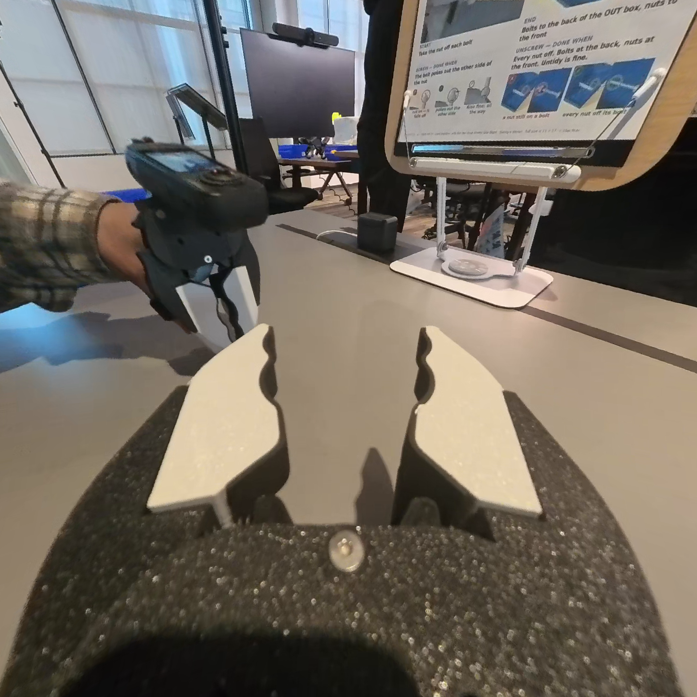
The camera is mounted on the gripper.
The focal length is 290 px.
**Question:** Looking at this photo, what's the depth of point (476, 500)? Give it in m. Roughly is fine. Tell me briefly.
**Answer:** Point (476, 500) has a depth from the camera of 0.06 metres.

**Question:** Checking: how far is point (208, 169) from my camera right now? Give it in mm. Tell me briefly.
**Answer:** Point (208, 169) has a depth from the camera of 175 millimetres.

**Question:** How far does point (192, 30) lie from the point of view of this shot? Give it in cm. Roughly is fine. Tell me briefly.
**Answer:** From where the picture was taken, point (192, 30) is about 381 centimetres away.

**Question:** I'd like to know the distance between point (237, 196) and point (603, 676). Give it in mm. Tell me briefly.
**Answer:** Straight-line distance, point (237, 196) to point (603, 676): 206 millimetres.

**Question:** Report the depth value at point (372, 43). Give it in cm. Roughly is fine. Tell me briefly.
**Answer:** Measured from the camera, point (372, 43) is 120 centimetres away.

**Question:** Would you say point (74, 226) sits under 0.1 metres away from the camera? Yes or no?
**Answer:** No.

